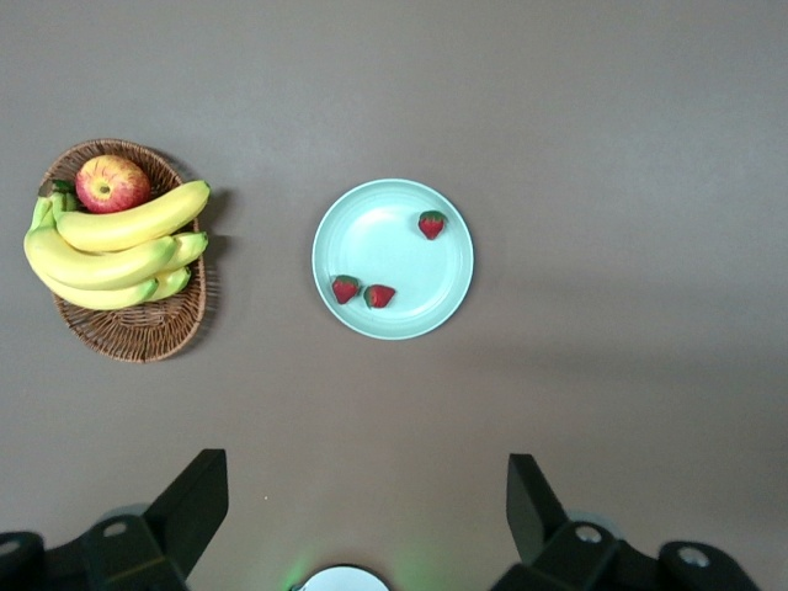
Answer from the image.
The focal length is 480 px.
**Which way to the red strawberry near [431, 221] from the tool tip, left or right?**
Right.

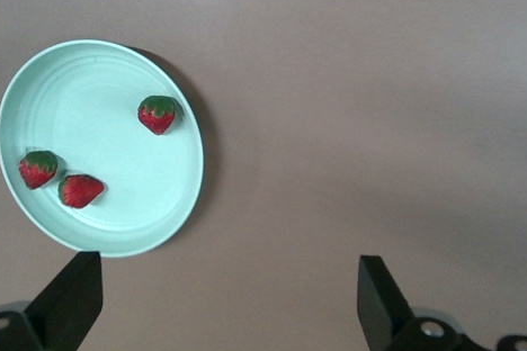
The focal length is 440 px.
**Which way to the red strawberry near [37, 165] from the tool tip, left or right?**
Left.

